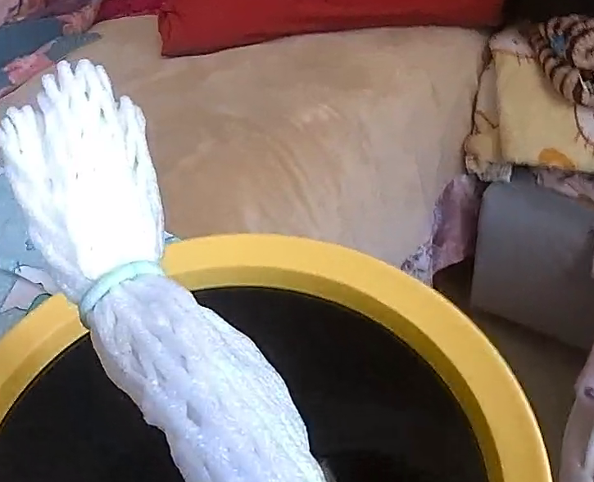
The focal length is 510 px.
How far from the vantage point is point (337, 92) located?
0.510 m

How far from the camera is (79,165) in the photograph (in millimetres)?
120

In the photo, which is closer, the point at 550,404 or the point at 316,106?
the point at 316,106

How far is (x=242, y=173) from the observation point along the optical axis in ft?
1.372

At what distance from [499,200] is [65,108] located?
0.624 metres

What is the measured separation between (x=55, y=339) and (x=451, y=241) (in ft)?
2.099

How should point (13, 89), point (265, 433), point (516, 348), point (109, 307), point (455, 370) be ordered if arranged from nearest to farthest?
point (265, 433)
point (109, 307)
point (455, 370)
point (516, 348)
point (13, 89)

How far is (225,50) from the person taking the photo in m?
0.695

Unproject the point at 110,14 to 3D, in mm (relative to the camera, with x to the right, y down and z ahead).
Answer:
(-496, -663, 1241)

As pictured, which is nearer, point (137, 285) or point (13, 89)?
point (137, 285)

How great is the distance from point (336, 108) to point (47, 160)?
40.4 cm

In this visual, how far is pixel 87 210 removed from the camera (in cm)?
11.7

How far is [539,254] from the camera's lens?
626mm

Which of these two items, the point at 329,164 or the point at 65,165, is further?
the point at 329,164

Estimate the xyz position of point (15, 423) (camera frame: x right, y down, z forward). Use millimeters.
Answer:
(-144, 86, 214)

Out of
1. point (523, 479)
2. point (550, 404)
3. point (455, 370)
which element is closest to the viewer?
point (523, 479)

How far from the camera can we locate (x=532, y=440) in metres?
0.163

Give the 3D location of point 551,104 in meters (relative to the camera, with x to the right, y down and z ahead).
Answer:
(0.320, -0.191, 0.571)

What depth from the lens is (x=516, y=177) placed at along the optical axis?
0.654 m

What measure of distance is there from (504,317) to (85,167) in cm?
70.1

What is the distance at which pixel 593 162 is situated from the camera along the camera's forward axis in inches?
21.93

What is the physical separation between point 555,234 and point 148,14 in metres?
1.043

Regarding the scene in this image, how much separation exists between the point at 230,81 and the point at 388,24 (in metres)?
0.240
